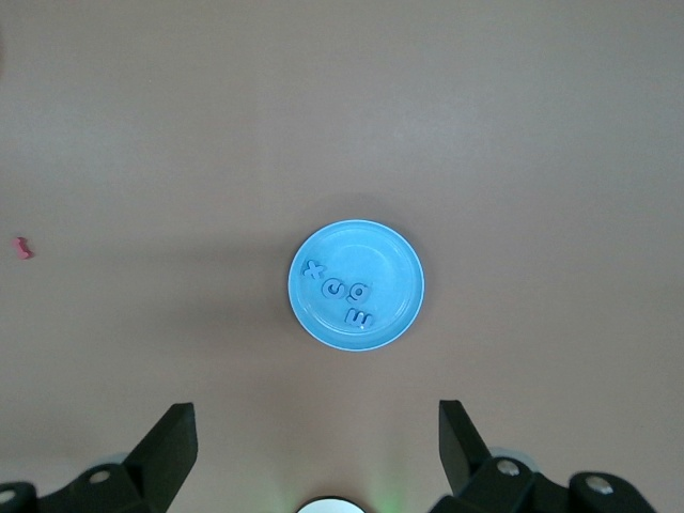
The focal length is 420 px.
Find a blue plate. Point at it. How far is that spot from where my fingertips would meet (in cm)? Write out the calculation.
Where the fingertips would meet: at (317, 408), depth ≈ 16.4 cm
Blue plate: at (357, 280), depth ≈ 62.1 cm
Ahead = object depth − fingertip depth = 62.1 − 16.4 = 45.7 cm
Right of the fingertips ≈ 3.1 cm
Down from the fingertips ≈ -2.6 cm
Straight-line distance = √(ahead² + right² + down²) = √(45.7² + 3.1² + (-2.6)²) = 45.9 cm
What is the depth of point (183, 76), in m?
0.576
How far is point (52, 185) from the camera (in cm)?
60.9
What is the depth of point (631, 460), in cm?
67.0
